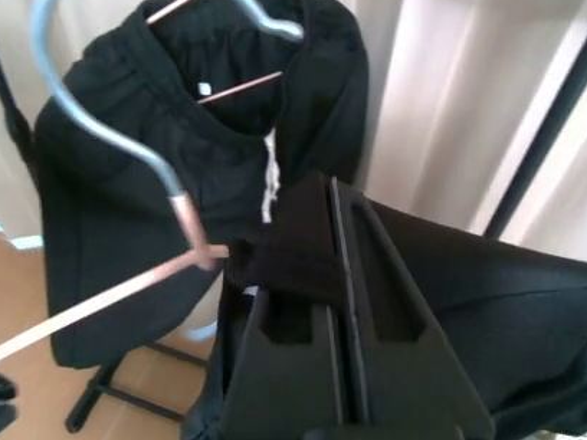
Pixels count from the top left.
For this image, determine the depth of the surface at (479,15). Report lengths in cm. Answer in JSON. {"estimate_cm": 61.1}
Report the depth value at the surface at (144,194). Report lengths in cm. Answer in JSON. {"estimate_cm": 56.2}
Range to the surface at (28,246)? Report lengths in cm. Answer in JSON. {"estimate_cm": 159.9}
What's the distance from my viewpoint to the surface at (415,140)? Report lengths in cm. Answer in JSON. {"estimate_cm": 75.4}
If I'm looking through this camera, how far away is the surface at (92,235)? Report lengths in cm. Answer in JSON. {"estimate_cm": 59.0}
What's the distance to the surface at (392,42) from the camera position? Report lengths in cm. Answer in JSON. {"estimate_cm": 64.3}
What distance is there between the surface at (479,15) and the surface at (28,246)? Report lengths in cm. Answer in JSON. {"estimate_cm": 157.0}
